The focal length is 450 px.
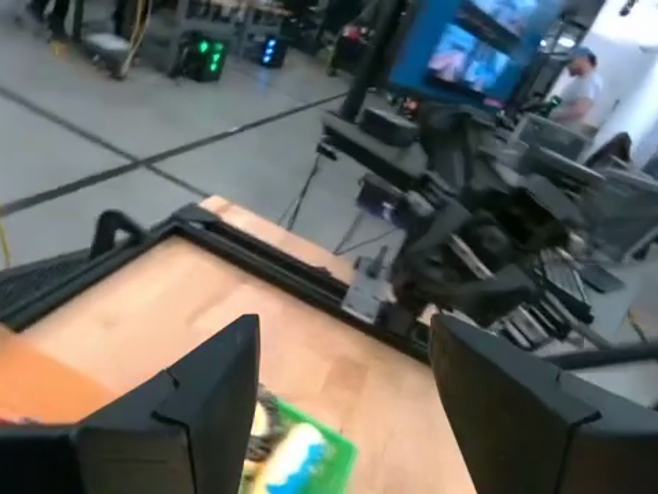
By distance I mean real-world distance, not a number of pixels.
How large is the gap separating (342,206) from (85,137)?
5.907 feet

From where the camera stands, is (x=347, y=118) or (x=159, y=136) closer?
(x=347, y=118)

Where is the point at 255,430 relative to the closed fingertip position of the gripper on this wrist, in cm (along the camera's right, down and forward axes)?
(-6.5, 13.2, 25.4)

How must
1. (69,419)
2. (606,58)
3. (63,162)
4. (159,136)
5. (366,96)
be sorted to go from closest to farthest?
(69,419) → (366,96) → (63,162) → (159,136) → (606,58)

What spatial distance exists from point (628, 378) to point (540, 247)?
3.004 meters

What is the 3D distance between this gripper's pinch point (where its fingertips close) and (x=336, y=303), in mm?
548

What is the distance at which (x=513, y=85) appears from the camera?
137.6 cm

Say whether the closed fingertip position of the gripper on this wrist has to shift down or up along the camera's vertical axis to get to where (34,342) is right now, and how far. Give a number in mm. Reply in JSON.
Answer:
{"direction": "down", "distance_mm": 74}

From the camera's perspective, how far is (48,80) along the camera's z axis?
3.274 meters

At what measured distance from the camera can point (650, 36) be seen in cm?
451.2

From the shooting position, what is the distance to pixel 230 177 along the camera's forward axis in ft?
9.971

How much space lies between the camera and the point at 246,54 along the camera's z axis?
575.3 centimetres

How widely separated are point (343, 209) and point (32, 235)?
2.031m

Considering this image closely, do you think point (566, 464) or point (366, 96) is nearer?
point (566, 464)

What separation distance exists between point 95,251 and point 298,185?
2.788 m

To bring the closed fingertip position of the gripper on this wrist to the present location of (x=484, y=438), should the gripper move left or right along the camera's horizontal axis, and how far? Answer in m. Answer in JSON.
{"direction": "right", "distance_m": 0.025}

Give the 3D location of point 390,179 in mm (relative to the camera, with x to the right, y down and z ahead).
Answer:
(137, -154, 1024)

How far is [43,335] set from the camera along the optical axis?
0.430m

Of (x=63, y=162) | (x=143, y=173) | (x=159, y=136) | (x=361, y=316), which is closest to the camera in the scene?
(x=361, y=316)

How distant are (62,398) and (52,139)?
2799 mm

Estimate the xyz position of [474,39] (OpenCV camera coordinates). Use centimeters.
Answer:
(34.4, -49.2, 107.5)

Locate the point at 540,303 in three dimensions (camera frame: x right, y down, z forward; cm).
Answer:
(17.2, 4.6, 37.2)

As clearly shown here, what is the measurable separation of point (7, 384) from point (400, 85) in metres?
0.881

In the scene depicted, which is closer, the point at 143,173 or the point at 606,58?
the point at 143,173

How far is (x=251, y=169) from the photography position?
129.34 inches

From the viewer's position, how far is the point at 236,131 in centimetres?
387.9

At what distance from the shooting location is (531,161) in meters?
0.433
